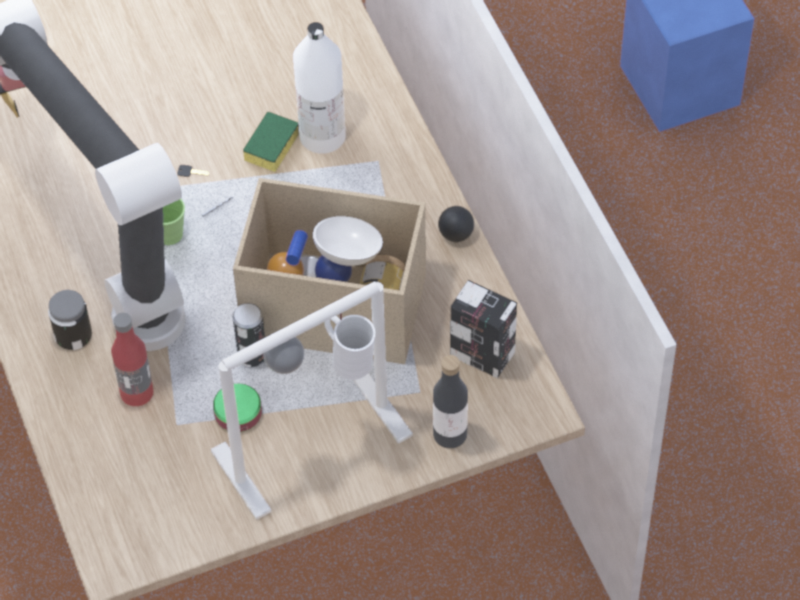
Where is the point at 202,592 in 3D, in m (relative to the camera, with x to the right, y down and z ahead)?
(-0.412, 0.610, 4.979)

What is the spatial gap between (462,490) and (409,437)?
3.163 feet

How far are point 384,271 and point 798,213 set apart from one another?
156.8cm

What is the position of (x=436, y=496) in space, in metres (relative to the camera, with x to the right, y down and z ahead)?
(0.078, 0.420, 5.100)

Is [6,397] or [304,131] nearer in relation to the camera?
[304,131]

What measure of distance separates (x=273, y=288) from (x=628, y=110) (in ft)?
5.85

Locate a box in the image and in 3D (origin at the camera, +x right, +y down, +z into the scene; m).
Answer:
(483,328), at (0.145, 0.049, 4.128)

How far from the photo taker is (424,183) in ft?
14.70

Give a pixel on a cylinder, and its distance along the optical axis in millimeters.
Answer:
(296, 247), 4185 millimeters

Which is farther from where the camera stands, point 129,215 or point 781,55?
point 781,55

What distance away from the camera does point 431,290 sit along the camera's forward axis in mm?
4343

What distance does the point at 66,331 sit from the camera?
166.32 inches

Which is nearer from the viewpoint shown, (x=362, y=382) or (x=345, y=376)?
(x=345, y=376)

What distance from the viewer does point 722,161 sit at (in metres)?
5.59

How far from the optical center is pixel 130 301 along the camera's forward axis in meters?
4.18

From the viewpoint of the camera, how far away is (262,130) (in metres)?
4.51

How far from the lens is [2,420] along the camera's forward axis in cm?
522.3

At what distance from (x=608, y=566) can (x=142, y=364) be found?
4.066 feet

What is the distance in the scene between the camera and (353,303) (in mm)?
3874
